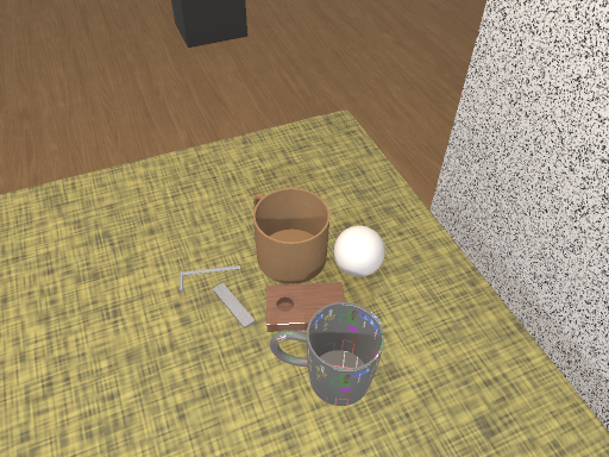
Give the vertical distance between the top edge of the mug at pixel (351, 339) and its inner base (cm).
About 9.1 cm.

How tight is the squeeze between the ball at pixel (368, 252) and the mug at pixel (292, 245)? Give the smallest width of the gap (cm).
About 0.9 cm.

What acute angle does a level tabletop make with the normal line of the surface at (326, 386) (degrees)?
About 3°.

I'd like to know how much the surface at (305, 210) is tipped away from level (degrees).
About 90°.

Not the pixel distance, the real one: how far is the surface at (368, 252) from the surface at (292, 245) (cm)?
About 9.8 cm.

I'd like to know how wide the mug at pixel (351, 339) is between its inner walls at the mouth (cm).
About 7.5 cm.

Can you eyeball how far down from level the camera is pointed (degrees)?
About 48°.

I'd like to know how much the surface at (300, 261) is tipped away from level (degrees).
About 90°.

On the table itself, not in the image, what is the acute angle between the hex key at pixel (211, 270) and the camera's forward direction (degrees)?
About 80°.

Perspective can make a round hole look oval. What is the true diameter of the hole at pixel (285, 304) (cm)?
About 2.2 cm.

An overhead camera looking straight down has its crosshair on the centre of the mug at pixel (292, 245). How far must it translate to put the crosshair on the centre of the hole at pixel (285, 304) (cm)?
About 9.1 cm.

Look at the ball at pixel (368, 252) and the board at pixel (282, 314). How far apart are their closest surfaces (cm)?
About 1.4 cm.

